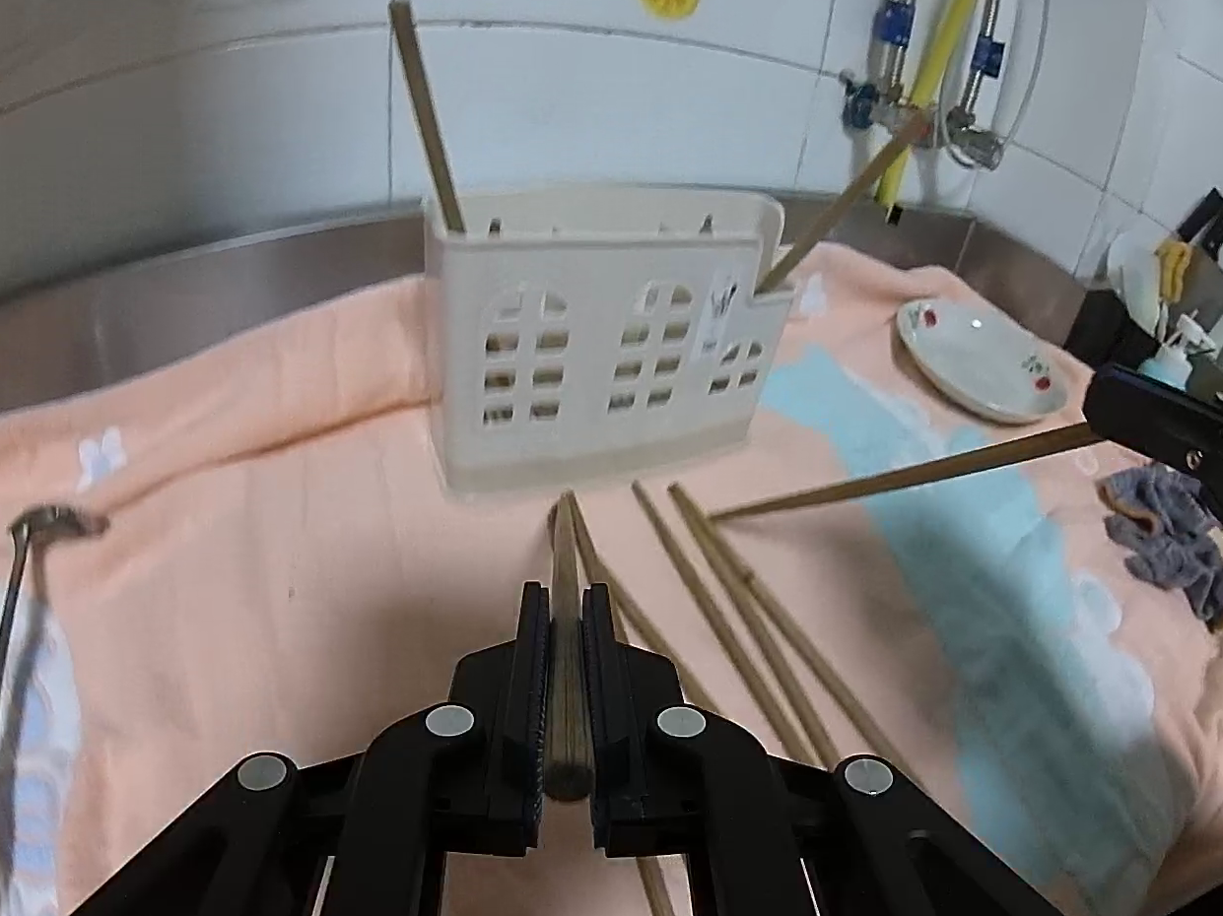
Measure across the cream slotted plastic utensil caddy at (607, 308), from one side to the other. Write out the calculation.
Actual size ≈ 15.3 cm
Edge pixels: (598, 186), (620, 474)
Size in pixels = √((620 - 598)² + (474 - 186)²) = 289 px
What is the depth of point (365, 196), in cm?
32.0
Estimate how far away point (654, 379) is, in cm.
29.7
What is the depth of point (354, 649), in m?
0.235
